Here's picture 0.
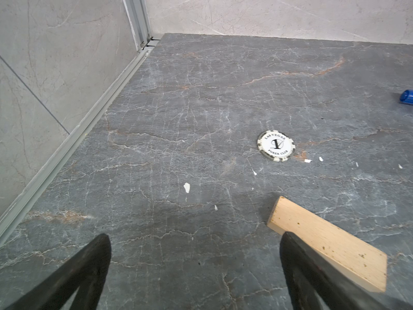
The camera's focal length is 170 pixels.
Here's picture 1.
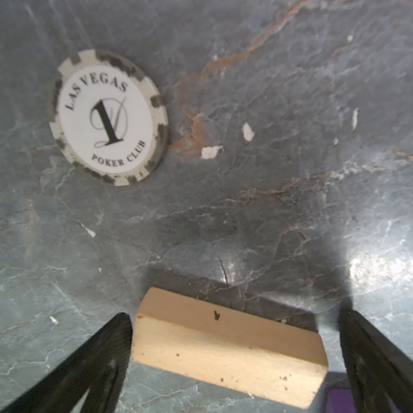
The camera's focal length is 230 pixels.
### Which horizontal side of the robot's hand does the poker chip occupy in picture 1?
left

